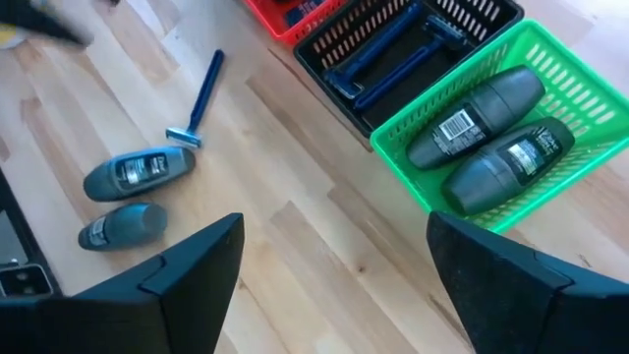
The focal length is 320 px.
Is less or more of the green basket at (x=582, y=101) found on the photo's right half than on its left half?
more
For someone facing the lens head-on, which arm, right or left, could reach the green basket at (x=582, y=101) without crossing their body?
left
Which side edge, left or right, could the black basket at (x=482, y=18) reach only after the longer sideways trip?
left
